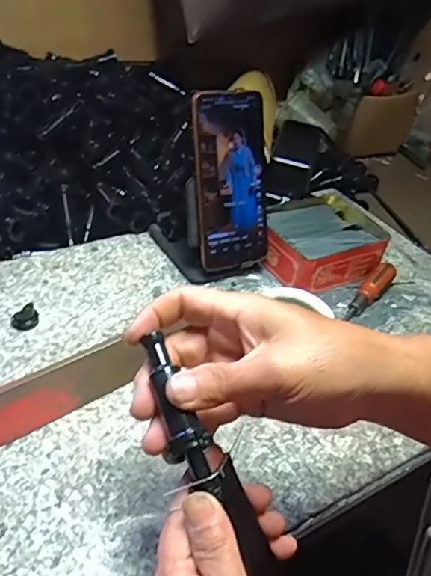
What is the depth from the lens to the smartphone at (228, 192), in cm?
52.4
